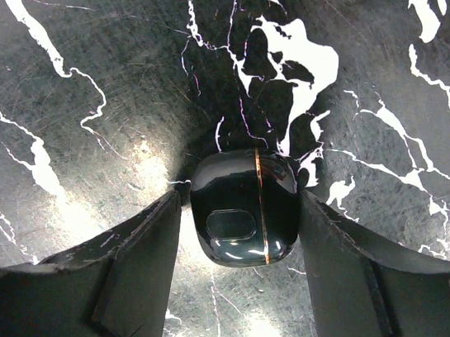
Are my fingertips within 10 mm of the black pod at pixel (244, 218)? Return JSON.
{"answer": false}
